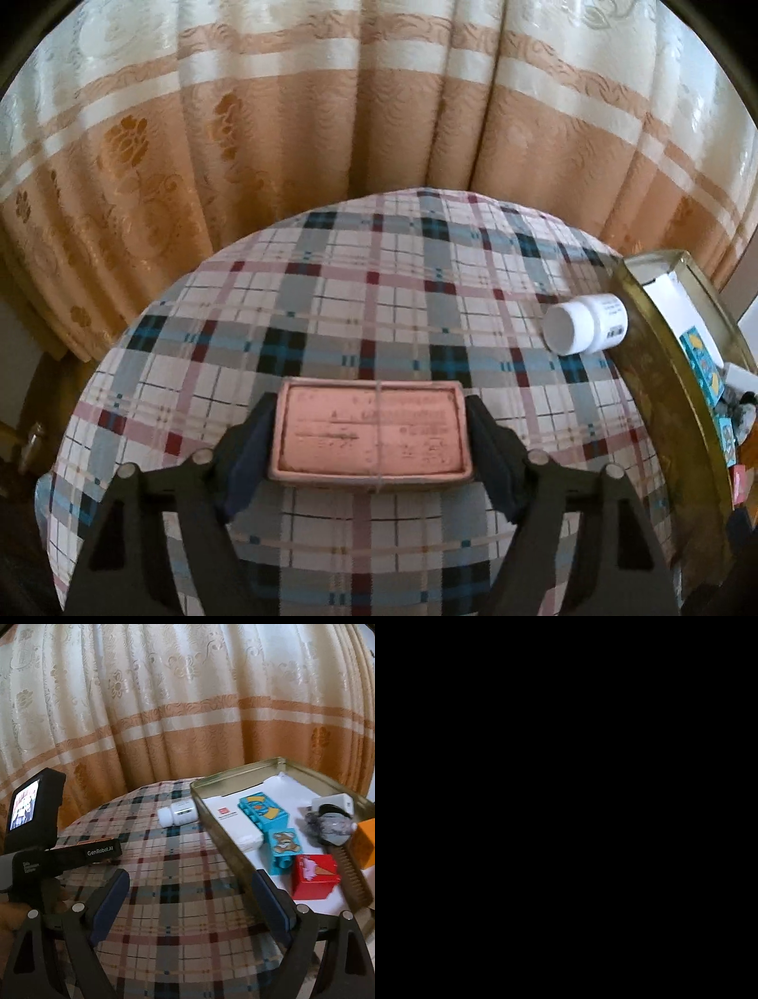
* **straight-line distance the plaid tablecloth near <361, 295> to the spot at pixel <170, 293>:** 11.5 centimeters
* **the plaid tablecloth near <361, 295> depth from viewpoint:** 15.7 centimeters
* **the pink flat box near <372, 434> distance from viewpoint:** 9.8 centimeters
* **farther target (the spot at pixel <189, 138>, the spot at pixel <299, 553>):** The spot at pixel <189, 138>
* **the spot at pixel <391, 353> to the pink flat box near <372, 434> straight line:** 4.9 centimeters
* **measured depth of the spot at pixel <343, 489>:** 9.4 centimeters
